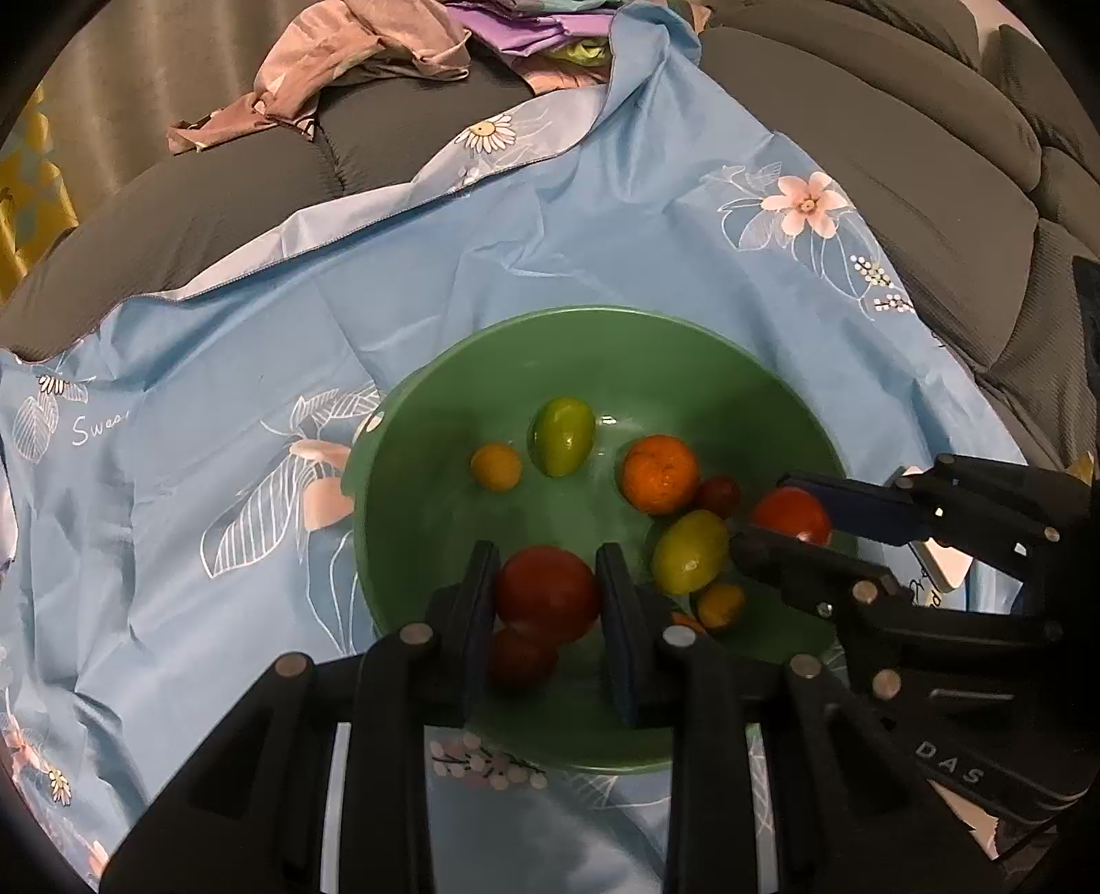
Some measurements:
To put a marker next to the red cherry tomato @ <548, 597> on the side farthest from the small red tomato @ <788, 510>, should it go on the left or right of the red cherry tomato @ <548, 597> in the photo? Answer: left
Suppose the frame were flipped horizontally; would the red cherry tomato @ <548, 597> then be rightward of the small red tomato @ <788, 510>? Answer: yes
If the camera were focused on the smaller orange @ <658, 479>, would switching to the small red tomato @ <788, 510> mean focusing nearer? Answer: yes
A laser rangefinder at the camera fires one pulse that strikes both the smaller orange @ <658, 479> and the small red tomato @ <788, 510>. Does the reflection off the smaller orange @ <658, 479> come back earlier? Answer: no
